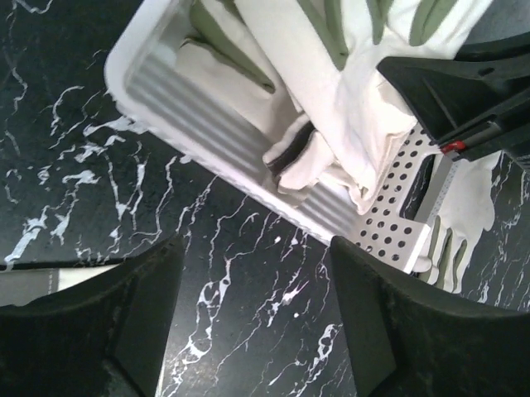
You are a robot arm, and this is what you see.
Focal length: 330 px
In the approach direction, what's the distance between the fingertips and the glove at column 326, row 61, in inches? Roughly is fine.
5 inches
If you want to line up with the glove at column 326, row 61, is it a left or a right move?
Right
